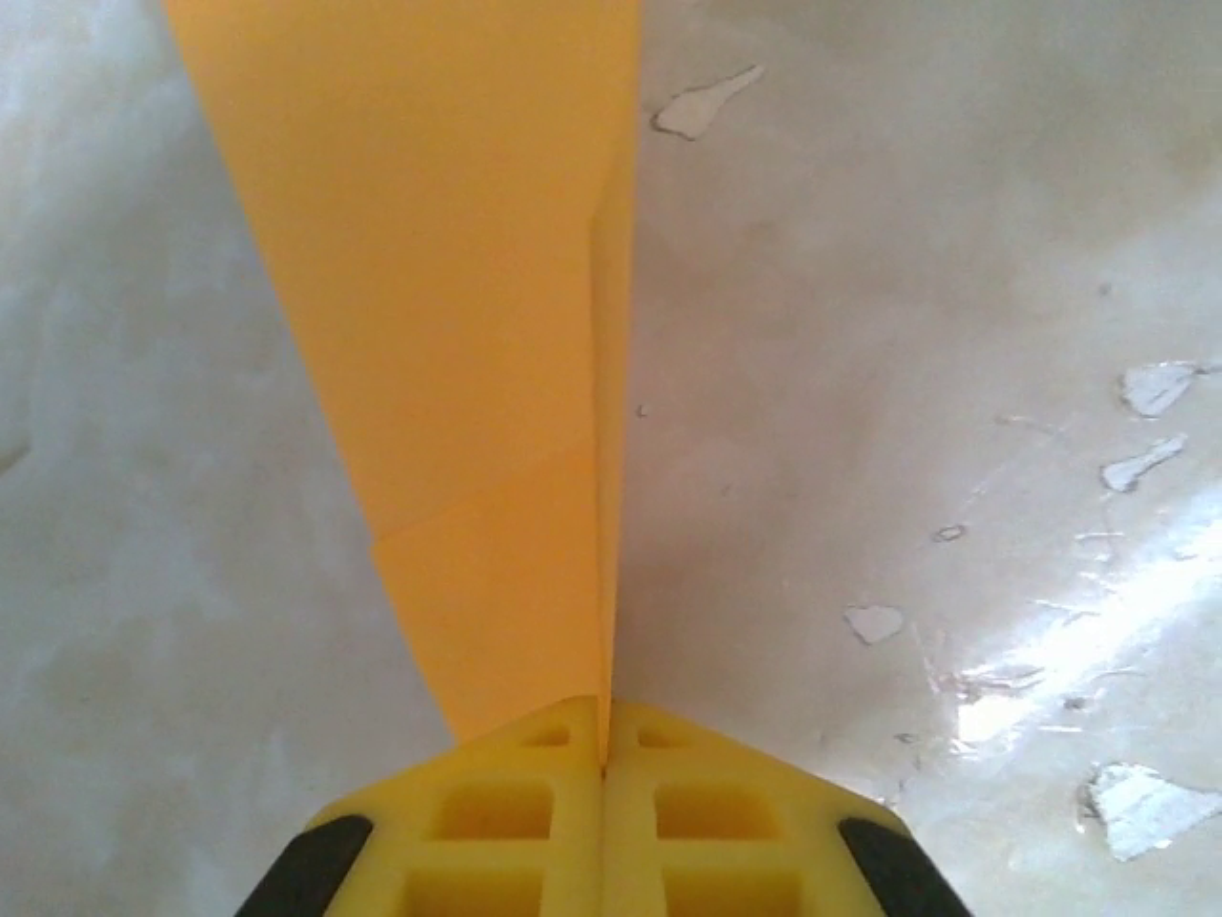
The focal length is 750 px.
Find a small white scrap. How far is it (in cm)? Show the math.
Pixel: (1142, 810)
Opposite edges: (1135, 765), (1173, 836)
Size in the image = sqrt((1173 - 1135)^2 + (836 - 765)^2) = 81 px
True size ≈ 1.1 cm
Distance from the camera = focal length * true size / size in the image = 750 * 1.1 / 81 = 10.2 cm
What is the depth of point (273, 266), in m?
0.126
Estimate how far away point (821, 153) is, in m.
0.105
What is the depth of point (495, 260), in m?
0.116
